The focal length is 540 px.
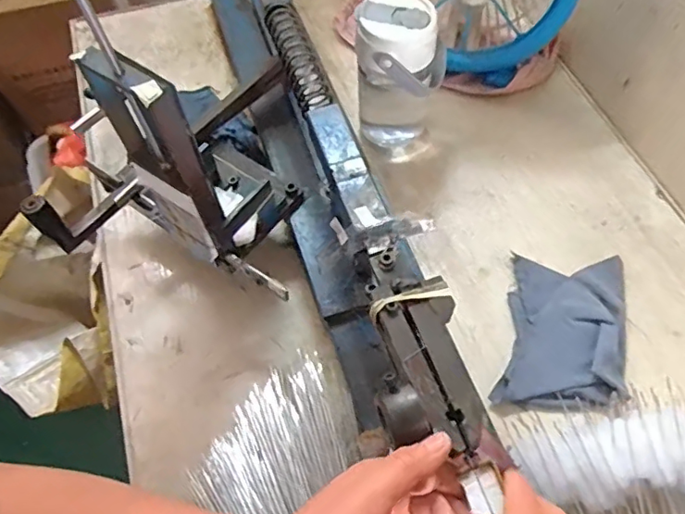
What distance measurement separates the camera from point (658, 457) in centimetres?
39.6

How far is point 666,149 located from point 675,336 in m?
0.216

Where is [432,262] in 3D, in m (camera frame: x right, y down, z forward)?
(0.096, 0.006, 0.568)

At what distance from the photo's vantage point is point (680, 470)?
0.392m

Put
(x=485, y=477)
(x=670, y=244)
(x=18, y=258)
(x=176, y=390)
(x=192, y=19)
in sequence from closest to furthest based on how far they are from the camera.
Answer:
(x=485, y=477)
(x=176, y=390)
(x=670, y=244)
(x=18, y=258)
(x=192, y=19)

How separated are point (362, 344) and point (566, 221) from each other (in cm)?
27.6

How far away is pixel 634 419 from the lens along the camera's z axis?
409 mm

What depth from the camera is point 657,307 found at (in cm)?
52.6

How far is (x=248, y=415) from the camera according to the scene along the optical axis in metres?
0.480

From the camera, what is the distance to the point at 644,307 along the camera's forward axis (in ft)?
1.728

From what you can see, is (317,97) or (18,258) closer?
(317,97)

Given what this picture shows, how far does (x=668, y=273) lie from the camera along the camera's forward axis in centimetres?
54.8

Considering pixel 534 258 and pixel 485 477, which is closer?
pixel 485 477

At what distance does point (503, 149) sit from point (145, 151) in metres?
0.406

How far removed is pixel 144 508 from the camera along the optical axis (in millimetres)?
316

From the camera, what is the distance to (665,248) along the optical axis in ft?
1.844

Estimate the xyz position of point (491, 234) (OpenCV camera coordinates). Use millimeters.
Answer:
(163, -24, 579)

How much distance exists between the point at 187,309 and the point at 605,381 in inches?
16.11

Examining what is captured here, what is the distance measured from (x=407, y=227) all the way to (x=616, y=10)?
1.397ft

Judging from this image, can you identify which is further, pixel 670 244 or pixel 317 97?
pixel 670 244

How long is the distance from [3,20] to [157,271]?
695 mm

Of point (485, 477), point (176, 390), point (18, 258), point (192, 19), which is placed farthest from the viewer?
point (192, 19)

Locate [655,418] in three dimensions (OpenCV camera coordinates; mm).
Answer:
(244, 125, 408)
